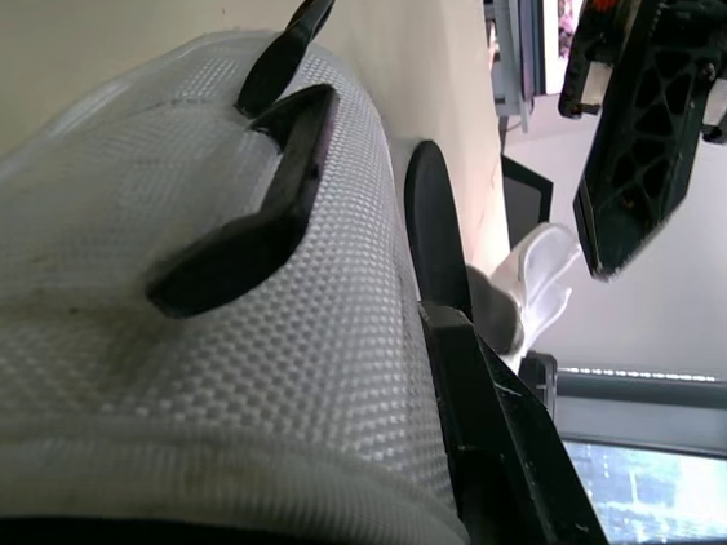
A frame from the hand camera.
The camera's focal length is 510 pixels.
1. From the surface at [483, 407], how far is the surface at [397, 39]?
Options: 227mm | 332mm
332mm
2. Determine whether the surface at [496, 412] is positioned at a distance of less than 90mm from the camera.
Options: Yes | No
Yes
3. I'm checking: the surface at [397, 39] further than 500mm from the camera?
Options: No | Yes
No
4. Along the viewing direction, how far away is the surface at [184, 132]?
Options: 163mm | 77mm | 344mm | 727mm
77mm
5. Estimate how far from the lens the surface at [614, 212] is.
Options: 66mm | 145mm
145mm
